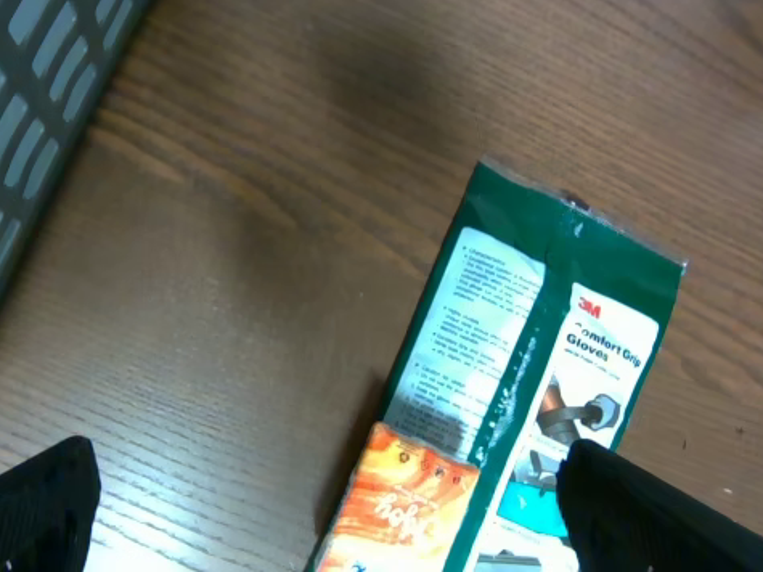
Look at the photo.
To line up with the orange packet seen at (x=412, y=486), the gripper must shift right.
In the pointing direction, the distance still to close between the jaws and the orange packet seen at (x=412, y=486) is 9.9 centimeters.
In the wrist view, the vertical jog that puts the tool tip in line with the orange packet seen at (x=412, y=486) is 11.2 centimeters down.
